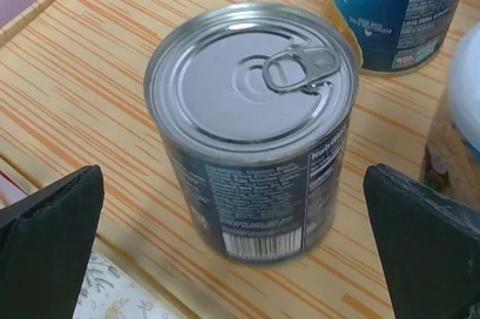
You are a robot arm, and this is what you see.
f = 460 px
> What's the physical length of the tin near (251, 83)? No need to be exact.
5 inches
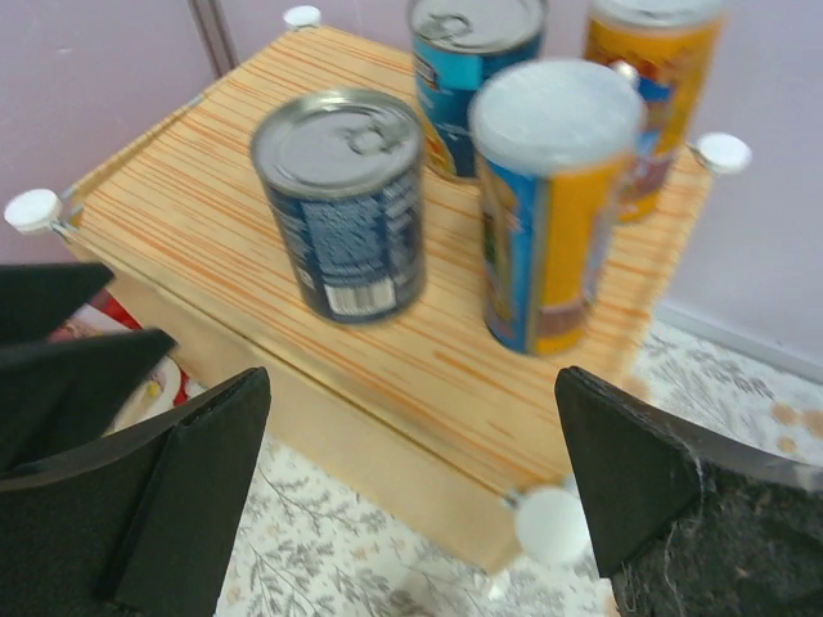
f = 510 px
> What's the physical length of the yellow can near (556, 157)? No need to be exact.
6 inches
